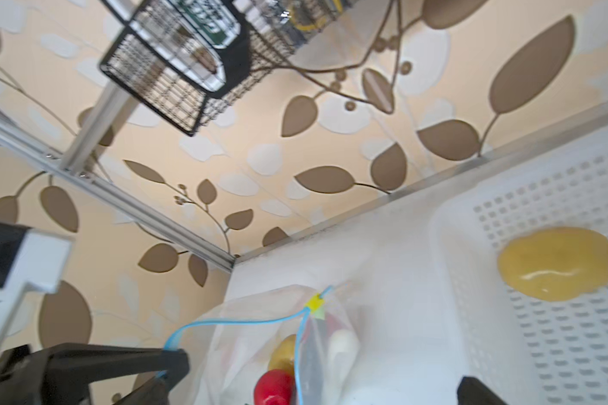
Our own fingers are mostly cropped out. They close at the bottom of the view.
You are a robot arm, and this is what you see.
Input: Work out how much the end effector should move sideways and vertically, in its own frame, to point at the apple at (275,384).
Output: Left by 4.9 cm, down by 26.8 cm.
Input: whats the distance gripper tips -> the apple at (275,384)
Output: 34.0 cm.
